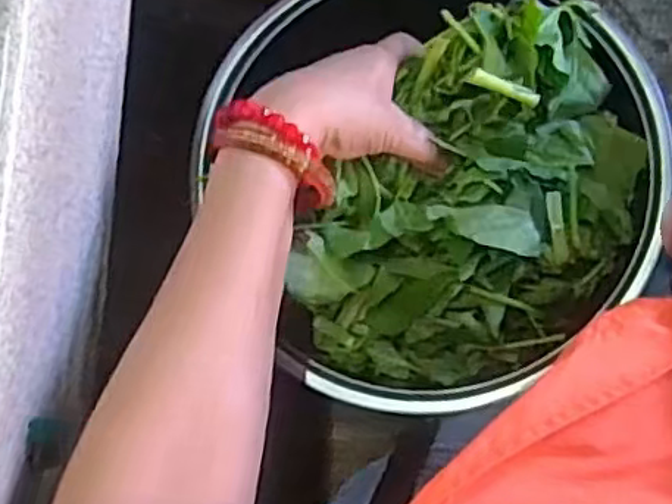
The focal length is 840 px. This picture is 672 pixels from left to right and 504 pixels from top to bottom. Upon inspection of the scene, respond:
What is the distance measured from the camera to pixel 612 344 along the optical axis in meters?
0.423

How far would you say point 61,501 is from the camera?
1.190 feet

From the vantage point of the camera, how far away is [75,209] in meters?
0.428

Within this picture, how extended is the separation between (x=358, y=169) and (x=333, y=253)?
2.06 inches

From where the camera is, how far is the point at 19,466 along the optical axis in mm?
381

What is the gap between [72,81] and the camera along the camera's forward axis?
418 millimetres

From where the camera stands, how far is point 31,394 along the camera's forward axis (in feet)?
1.282

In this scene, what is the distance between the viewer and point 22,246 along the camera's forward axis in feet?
1.252

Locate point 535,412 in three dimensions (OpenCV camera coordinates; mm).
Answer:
(102, 79, 411)

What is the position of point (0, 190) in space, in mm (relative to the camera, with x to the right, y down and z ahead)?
(-136, -27, 376)

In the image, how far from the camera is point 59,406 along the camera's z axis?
0.416 m

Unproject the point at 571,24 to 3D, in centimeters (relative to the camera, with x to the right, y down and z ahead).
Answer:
(15.1, -14.5, 50.4)

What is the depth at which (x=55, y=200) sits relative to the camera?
0.407m
